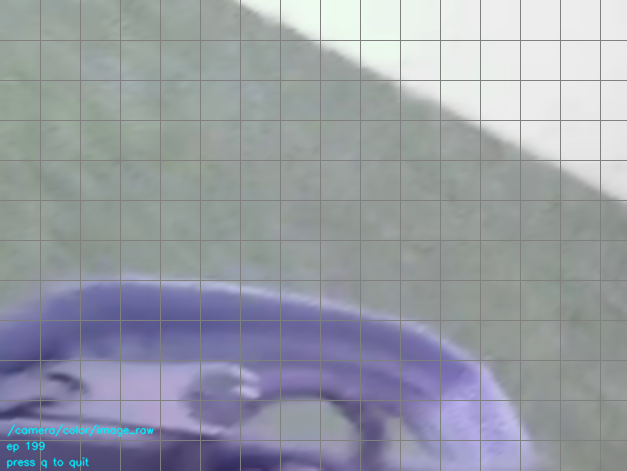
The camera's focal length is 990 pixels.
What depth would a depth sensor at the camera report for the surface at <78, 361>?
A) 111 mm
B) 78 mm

A

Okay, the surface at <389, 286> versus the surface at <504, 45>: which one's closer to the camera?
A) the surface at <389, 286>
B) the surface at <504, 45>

A

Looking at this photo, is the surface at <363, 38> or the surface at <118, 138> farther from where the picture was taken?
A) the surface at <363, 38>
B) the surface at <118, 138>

A

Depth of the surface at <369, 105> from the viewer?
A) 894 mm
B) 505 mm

B

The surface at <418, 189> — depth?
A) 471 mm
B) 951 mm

A

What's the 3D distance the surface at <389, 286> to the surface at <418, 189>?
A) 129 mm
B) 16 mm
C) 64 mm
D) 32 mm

C

